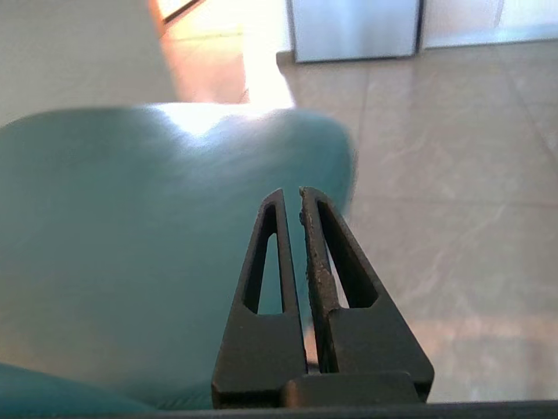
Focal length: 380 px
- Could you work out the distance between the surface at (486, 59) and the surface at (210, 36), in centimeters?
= 174.8
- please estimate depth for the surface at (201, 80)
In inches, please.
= 79.7
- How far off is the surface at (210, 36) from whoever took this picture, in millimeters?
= 2593
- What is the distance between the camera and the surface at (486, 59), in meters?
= 1.740
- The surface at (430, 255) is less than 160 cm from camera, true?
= Yes.
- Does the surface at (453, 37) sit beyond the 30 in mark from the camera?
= Yes.
